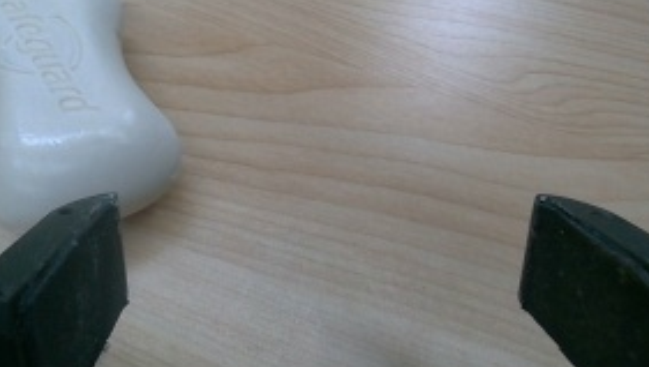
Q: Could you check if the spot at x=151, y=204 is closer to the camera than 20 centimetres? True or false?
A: True.
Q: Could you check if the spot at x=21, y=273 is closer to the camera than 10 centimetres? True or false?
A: True.
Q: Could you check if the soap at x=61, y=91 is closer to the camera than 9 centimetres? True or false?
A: False.
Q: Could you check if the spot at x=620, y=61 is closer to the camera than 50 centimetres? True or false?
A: True.
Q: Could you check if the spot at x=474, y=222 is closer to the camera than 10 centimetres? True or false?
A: False.
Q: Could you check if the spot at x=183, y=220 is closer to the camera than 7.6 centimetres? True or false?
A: False.
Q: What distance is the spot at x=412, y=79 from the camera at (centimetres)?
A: About 18.2 centimetres from the camera.
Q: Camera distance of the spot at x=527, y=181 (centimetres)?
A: About 16.4 centimetres.
